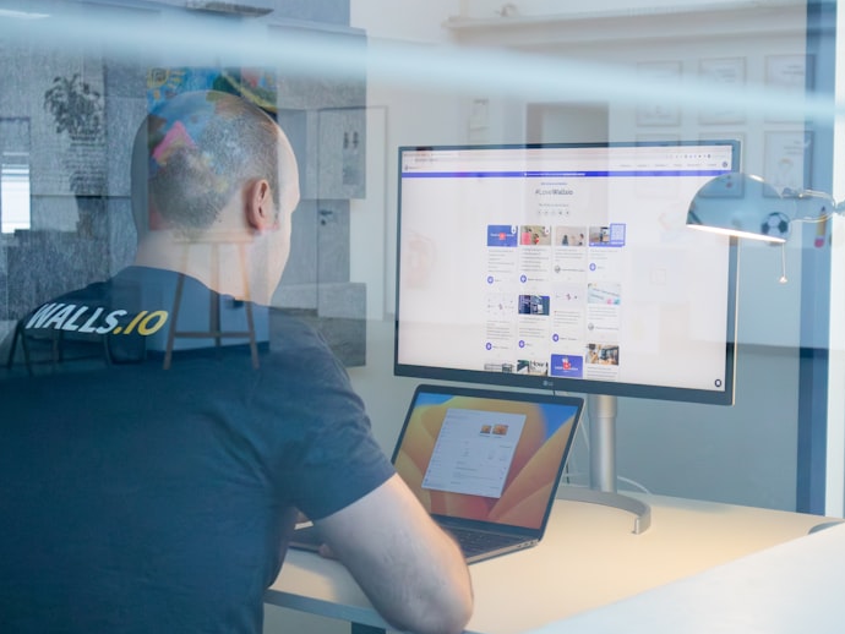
### Which is the far one, the surface at x=223, y=388 or the open laptop at x=483, y=463?
The open laptop at x=483, y=463

### Give me the depth of the desk lamp. Give it in m.
2.77 m

### How far do you reckon the monitor stand at x=605, y=465 is from the open laptop at x=483, y=463, in m?
0.22 m

### how far is the desk lamp at x=780, y=209 from the surface at x=154, y=574 in real life
Give it in m.
1.26 m

